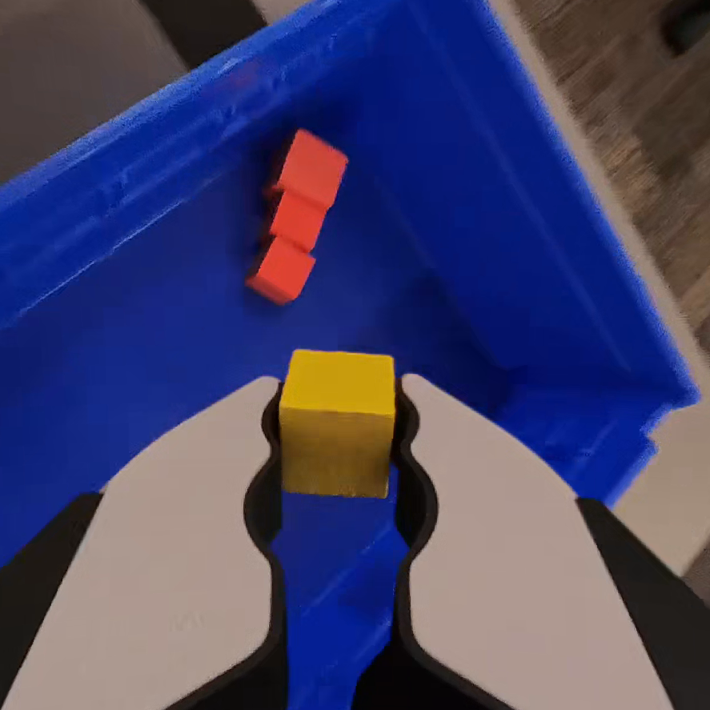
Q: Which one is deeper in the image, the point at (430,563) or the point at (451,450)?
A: The point at (451,450)
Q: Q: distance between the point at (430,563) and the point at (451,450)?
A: Approx. 2.6cm
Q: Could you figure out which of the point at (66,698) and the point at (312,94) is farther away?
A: The point at (312,94)
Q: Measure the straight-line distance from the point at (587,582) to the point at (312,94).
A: Approx. 25.9cm
